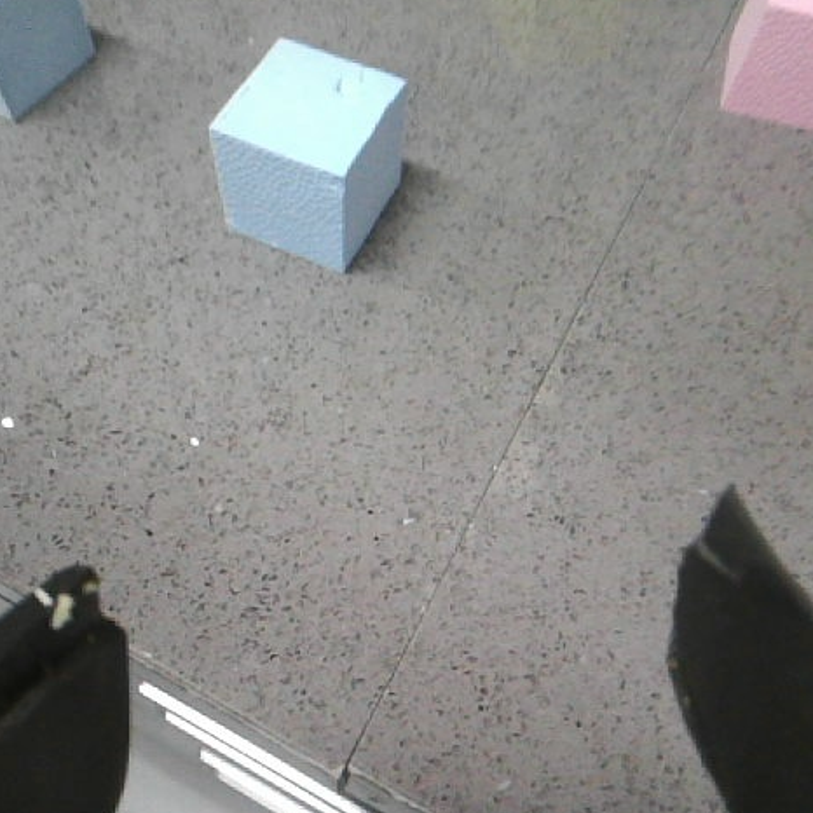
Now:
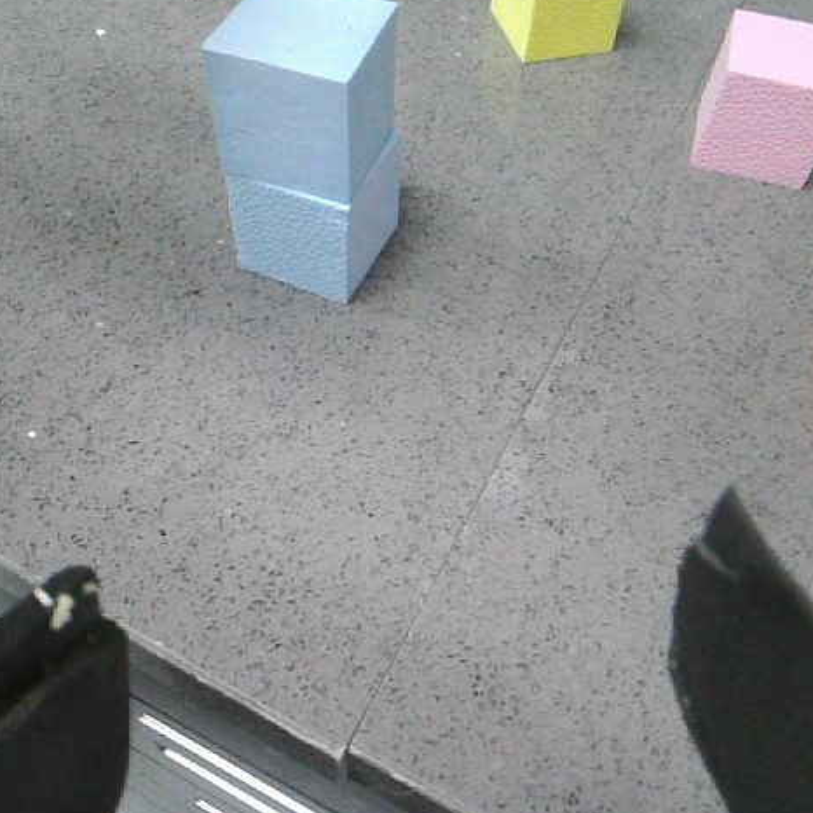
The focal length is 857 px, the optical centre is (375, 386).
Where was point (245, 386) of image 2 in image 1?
[235, 367]
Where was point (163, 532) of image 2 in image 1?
[149, 532]
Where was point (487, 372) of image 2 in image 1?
[495, 350]
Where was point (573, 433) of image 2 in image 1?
[586, 419]
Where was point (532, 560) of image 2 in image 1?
[542, 562]
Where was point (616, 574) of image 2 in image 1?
[631, 577]
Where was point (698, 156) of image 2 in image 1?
[729, 98]
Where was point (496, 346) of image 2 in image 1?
[505, 321]
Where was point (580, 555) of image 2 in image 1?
[592, 556]
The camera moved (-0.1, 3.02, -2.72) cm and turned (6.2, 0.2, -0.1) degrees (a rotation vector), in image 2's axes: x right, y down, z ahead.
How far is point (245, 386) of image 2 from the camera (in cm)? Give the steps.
In image 1: (235, 367)
Lens distortion: small
With the camera's turn undone = (235, 367) rotated by (-6.2, -0.2, 0.1) degrees = (231, 460)
Shift in y = 460 - 386 = 74 px
Pixels from centre = 460 - 386 = 74 px
Depth = (focal length * move down - pixels from centre * move ahead) / shift = (857 * 3.02 - 74 * (-2.72)) / 74 = (2588.14 - (-201.28)) / 74 = 2789.42 / 74 = 37.7 cm
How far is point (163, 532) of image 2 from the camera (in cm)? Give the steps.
In image 1: (149, 532)
Lens distortion: small
With the camera's turn undone = (149, 532) rotated by (-6.2, -0.2, 0.1) degrees = (140, 629)
Shift in y = 629 - 532 = 97 px
Pixels from centre = 629 - 386 = 243 px
Depth = (focal length * move down - pixels from centre * move ahead) / shift = (857 * 3.02 - 243 * (-2.72)) / 97 = (2588.14 - (-660.96)) / 97 = 3249.1 / 97 = 33.5 cm
